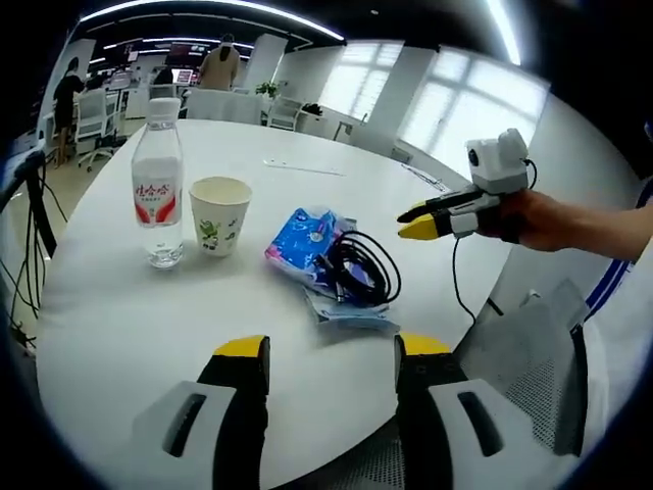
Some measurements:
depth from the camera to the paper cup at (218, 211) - 0.2 meters
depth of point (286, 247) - 0.3 meters
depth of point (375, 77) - 2.9 meters
